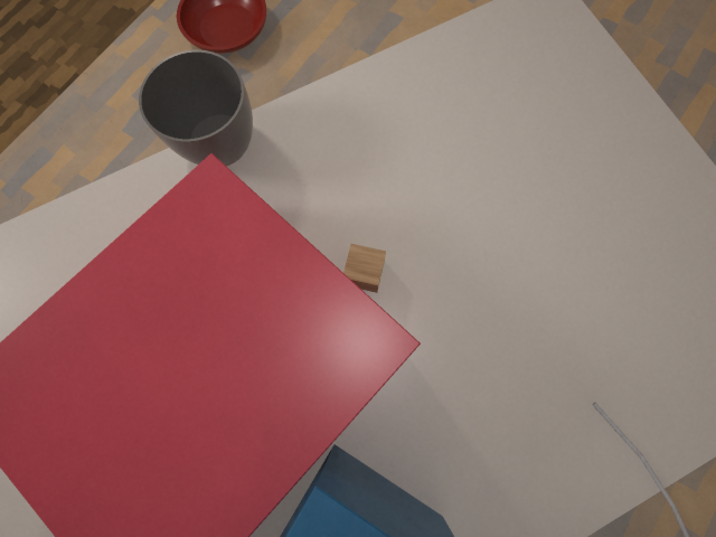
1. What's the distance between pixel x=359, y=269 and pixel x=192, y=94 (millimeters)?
213
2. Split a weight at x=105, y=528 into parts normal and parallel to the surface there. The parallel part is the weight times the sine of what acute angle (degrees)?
0
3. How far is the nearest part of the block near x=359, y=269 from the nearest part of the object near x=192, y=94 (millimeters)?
122
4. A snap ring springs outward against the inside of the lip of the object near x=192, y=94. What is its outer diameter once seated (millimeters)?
76
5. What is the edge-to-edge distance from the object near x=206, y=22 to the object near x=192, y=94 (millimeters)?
46
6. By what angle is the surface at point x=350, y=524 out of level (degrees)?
0
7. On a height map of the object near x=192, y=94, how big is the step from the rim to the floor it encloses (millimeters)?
64
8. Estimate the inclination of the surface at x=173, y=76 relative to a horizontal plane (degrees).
87
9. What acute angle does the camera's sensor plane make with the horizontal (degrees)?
14
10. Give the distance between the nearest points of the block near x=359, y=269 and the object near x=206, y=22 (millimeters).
218
